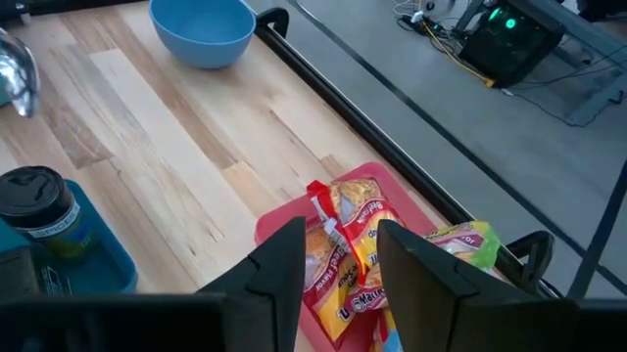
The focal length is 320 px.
- from the fingertips to the black-lidded jar, what's the x, y, z offset in mm? axes are x right, y down, z forward.
= (-210, 5, 122)
